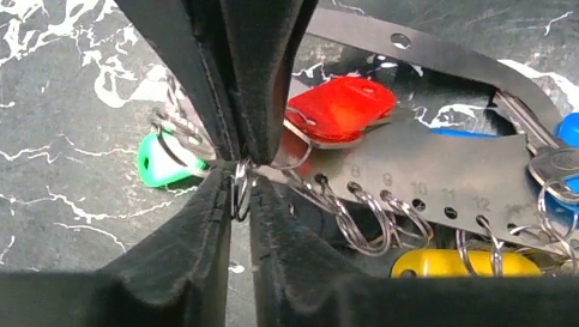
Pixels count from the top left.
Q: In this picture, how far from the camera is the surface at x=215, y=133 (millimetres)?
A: approximately 119 millimetres
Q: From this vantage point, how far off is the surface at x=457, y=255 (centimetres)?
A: approximately 17.9 centimetres
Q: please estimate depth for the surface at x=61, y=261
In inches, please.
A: approximately 8.7 inches
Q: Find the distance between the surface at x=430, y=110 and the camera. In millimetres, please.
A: approximately 208 millimetres
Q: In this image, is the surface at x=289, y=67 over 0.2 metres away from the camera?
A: no
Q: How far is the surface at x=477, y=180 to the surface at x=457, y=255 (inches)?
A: approximately 1.1 inches
